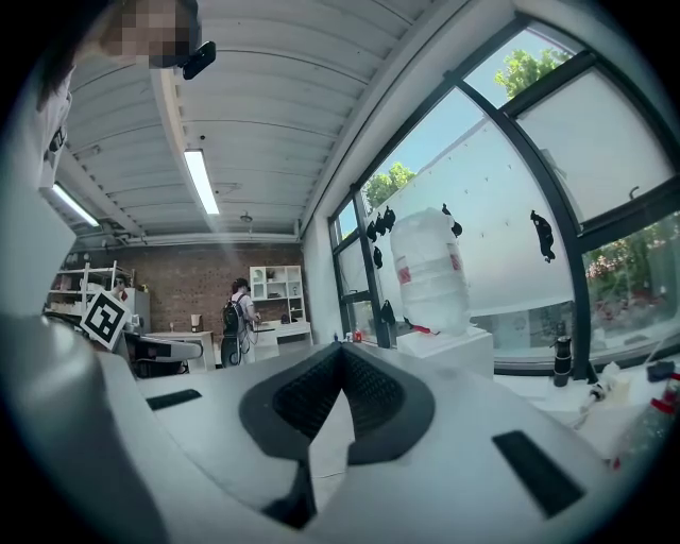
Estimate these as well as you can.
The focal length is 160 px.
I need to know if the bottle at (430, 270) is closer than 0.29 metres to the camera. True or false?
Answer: False
